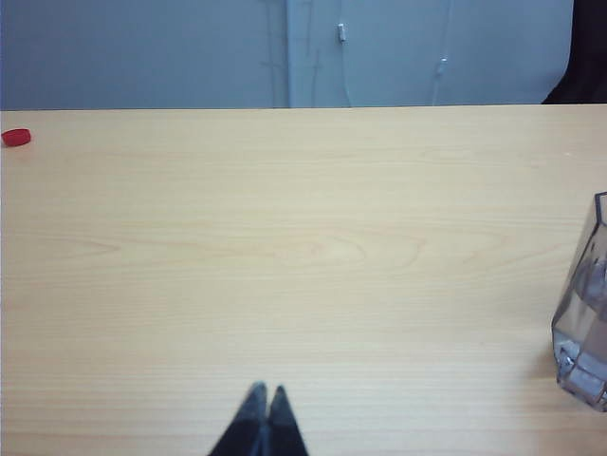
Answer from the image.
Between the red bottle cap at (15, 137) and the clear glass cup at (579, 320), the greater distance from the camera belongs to the red bottle cap.
